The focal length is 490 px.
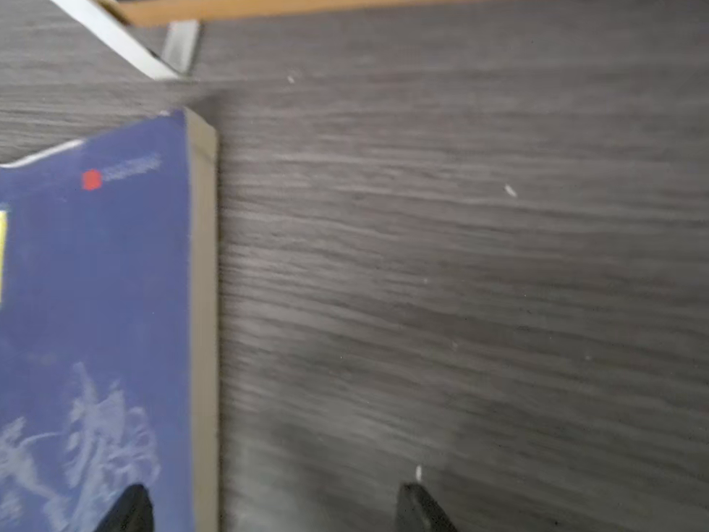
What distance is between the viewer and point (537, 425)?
0.110m

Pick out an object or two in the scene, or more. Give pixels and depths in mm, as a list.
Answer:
- navy book [10,393]: 137 mm

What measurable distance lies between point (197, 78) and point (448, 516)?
13.6cm

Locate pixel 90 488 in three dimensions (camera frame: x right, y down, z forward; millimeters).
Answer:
(-71, 55, 124)

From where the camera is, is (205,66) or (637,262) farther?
(205,66)

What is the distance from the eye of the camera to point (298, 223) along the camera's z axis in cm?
13.3

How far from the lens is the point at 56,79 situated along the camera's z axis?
0.176 metres

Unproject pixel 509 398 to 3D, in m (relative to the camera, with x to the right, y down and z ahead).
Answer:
(0.031, 0.026, 0.112)

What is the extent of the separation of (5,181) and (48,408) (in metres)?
0.074

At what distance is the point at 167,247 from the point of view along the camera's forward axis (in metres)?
0.126

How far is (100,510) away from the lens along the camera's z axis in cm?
12.2

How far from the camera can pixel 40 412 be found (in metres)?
0.133

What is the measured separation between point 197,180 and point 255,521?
0.083 metres

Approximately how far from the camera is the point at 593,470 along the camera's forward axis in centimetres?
10.6

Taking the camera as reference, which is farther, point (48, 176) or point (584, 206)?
point (48, 176)

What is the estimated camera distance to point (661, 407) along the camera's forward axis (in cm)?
10.5

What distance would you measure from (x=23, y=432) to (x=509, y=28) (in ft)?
0.559
